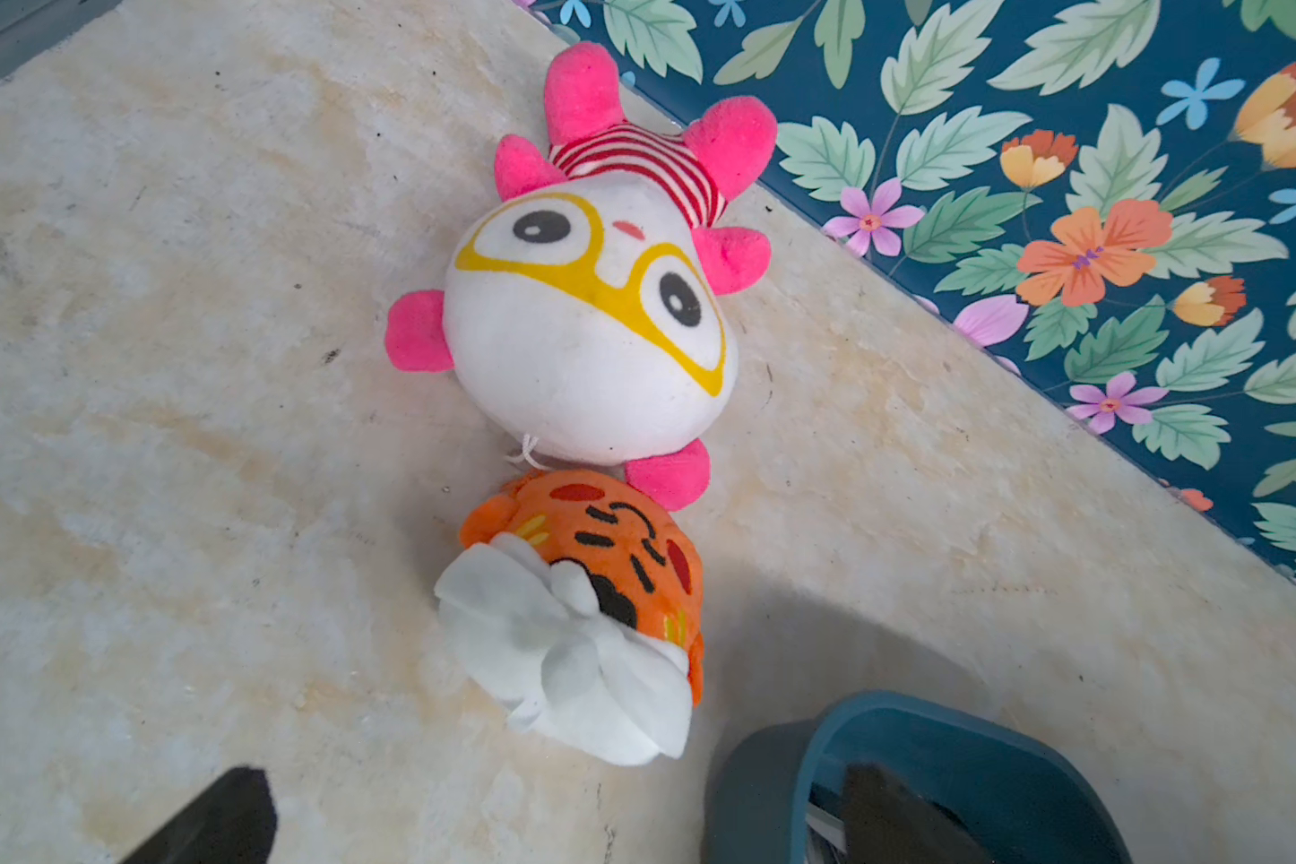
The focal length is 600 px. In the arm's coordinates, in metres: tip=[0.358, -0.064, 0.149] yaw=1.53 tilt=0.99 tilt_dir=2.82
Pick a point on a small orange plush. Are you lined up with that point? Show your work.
Small orange plush: pixel (586, 521)
Where the gripper would land if lowered straight down: (413, 786)
Offset right in the picture ≈ 0.040 m
Offset up in the picture ≈ 0.077 m
Picture right, in the arm's axes = (cos(yaw), sin(yaw)) = (cos(1.53), sin(1.53)) = (0.041, 0.999)
Picture up, in the arm's axes = (-sin(yaw), cos(yaw)) = (-0.999, 0.041)
Move = offset right * picture right + offset up * picture up = 0.040 * (0.041, 0.999) + 0.077 * (-0.999, 0.041) = (-0.075, 0.043) m
Target = tip + move = (0.358, -0.064) + (-0.075, 0.043) = (0.283, -0.021) m
Distance to move = sqrt((-0.075)^2 + 0.043^2) = 0.086 m
Lined up (within 0.02 m)? 0.086 >= 0.02, so no
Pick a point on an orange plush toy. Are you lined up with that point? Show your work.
Orange plush toy: pixel (568, 591)
Where the gripper would land if lowered straight down: (413, 786)
Offset right in the picture ≈ 0.029 m
Offset up in the picture ≈ 0.050 m
Picture right, in the arm's axes = (cos(yaw), sin(yaw)) = (cos(1.53), sin(1.53)) = (0.041, 0.999)
Picture up, in the arm's axes = (-sin(yaw), cos(yaw)) = (-0.999, 0.041)
Move = offset right * picture right + offset up * picture up = 0.029 * (0.041, 0.999) + 0.050 * (-0.999, 0.041) = (-0.049, 0.031) m
Target = tip + move = (0.358, -0.064) + (-0.049, 0.031) = (0.309, -0.033) m
Distance to move = sqrt((-0.049)^2 + 0.031^2) = 0.058 m
Lined up (within 0.02 m)? 0.058 >= 0.02, so no
